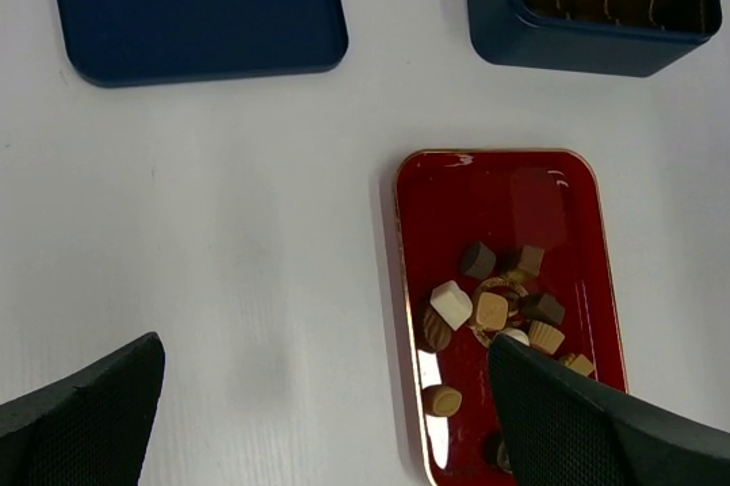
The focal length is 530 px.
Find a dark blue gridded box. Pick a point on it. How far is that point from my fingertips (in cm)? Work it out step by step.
Where the fingertips would meet: pixel (325, 349), depth ≈ 14.9 cm
Dark blue gridded box: pixel (626, 16), depth ≈ 39.9 cm
Ahead = object depth − fingertip depth = 39.9 − 14.9 = 25.0 cm
Right of the fingertips ≈ 22.3 cm
Down from the fingertips ≈ -22.2 cm
Straight-line distance = √(ahead² + right² + down²) = √(25.0² + 22.3² + (-22.2)²) = 40.2 cm
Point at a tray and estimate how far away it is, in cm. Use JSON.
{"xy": [503, 199], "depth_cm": 40.0}
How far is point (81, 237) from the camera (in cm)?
32.3
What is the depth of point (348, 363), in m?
0.357
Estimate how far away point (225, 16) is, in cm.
35.9
